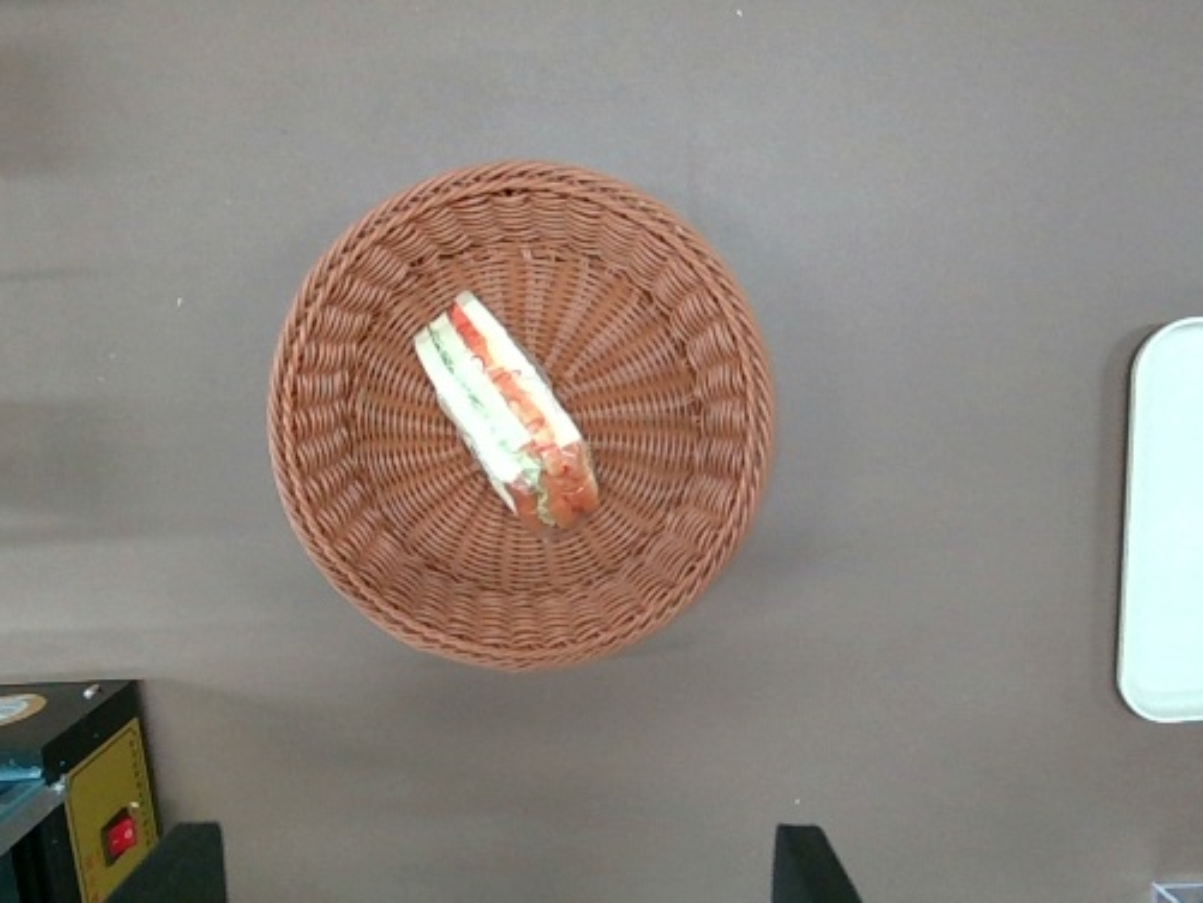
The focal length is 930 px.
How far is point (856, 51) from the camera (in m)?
0.547
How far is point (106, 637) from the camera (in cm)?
62.6
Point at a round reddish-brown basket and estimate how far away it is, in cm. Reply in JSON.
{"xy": [603, 286], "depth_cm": 56.5}
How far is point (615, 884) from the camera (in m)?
0.658
